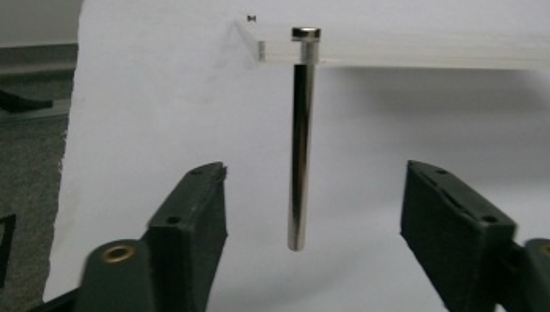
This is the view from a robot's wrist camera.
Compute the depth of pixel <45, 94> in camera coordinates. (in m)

1.128 meters.

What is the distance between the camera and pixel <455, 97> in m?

0.253 meters.

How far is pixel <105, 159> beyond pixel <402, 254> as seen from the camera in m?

0.029 meters.

